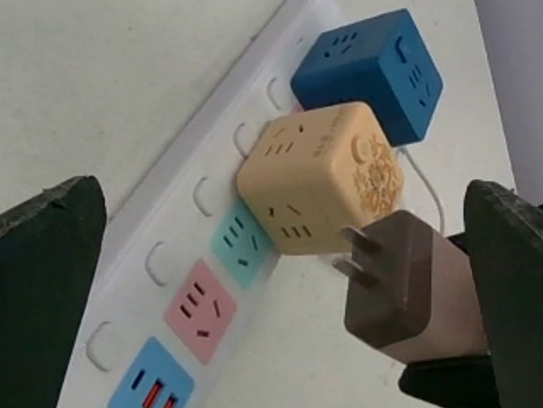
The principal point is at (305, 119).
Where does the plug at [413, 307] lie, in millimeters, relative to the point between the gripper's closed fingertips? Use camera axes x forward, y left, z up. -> (52, -38, -40)
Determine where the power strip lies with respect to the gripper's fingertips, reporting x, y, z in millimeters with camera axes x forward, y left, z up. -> (145, 46, -46)
